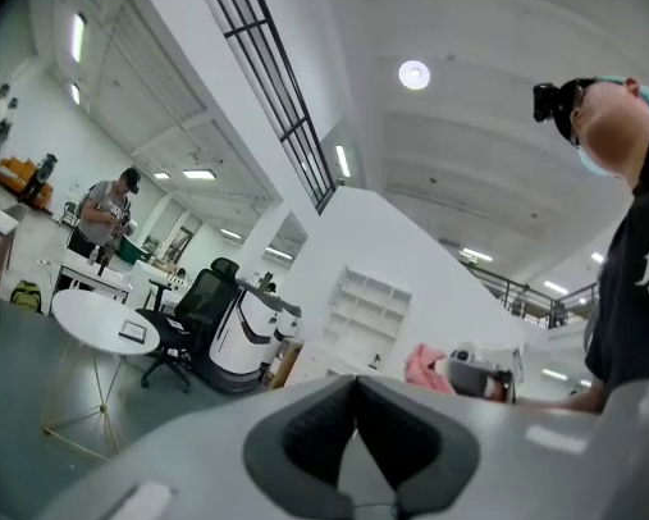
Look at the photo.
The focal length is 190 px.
Taking depth into account, the spot at pixel (511,229) and the spot at pixel (448,267) are 5.36 m apart.
Between the spot at pixel (246,254) and the spot at pixel (254,126), the one that comes first in depth is the spot at pixel (254,126).
Measured point to point, the spot at pixel (410,325) and the spot at pixel (254,126) are 3.37 m apart.
Between the spot at pixel (511,229) and the spot at pixel (448,267), the object deeper in the scene is the spot at pixel (511,229).
In camera coordinates, the spot at pixel (410,325) has a depth of 2.51 m.
Measured point to point, the spot at pixel (306,170) and the spot at pixel (246,254) are 1.90 m apart.
The spot at pixel (478,334) sits 2.18 m from the camera.
